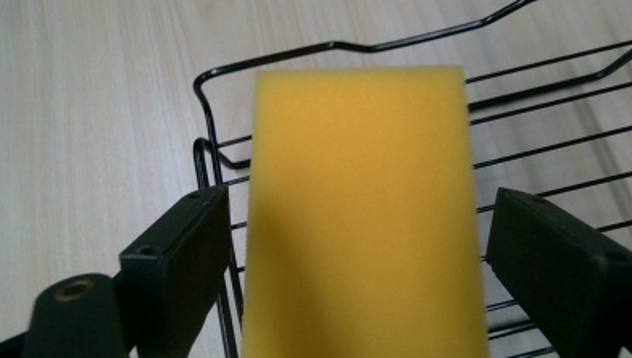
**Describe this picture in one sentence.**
A yellow, sponge-like block sits between two black gripper fingers, above a black wire rack on a pale wood-look surface.

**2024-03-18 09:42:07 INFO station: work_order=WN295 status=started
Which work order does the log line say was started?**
The work order that was started is WN295.

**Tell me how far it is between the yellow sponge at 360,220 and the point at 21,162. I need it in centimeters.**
19.8 centimeters

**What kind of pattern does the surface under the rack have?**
Pale wood grain

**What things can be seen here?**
There is a yellow foam block, a black wire rack, two black gripper fingers and a light wood-look surface.

